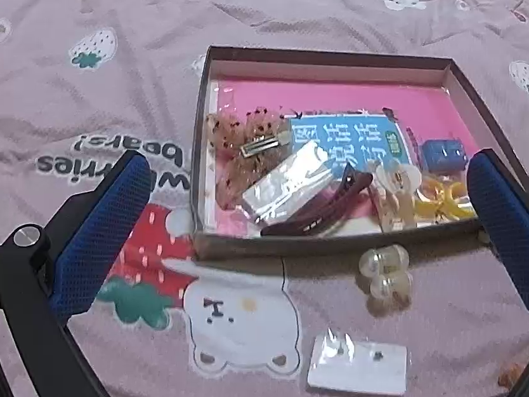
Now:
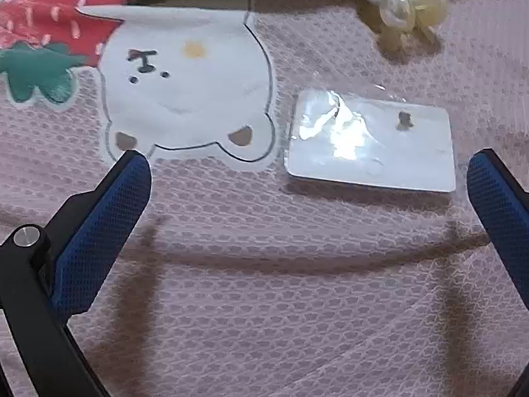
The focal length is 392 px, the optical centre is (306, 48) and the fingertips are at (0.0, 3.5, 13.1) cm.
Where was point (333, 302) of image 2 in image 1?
out of view
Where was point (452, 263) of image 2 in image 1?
out of view
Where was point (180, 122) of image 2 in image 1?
[242, 350]
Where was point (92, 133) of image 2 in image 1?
[184, 351]
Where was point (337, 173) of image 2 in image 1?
[334, 384]
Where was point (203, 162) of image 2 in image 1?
[257, 374]
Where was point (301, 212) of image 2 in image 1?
out of view
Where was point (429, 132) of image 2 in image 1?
[392, 361]
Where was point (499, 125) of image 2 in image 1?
[440, 354]
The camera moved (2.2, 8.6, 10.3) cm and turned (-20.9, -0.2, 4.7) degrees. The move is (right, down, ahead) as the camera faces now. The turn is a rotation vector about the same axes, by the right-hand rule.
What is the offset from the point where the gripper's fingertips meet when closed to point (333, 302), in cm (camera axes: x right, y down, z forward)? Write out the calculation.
In image 1: out of view, so can't triangulate
Depth by eye ≈ 11.3 cm
Right of the camera ≈ 0.9 cm
Down from the camera ≈ 8.7 cm
From the fingertips = (right, down, depth) - fingertips = (0.9, 8.7, 11.3) - (0.0, 3.5, 13.1) = (0.9, 5.2, -1.8) cm
Between the fingers? no
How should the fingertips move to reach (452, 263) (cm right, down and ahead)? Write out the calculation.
In image 1: out of view, so can't triangulate
Depth by eye ≈ 12.3 cm
Right of the camera ≈ 5.5 cm
Down from the camera ≈ 8.0 cm
From the fingertips = (right, down, depth) - fingertips = (5.5, 8.0, 12.3) - (0.0, 3.5, 13.1) = (5.5, 4.5, -0.8) cm
Between the fingers? no
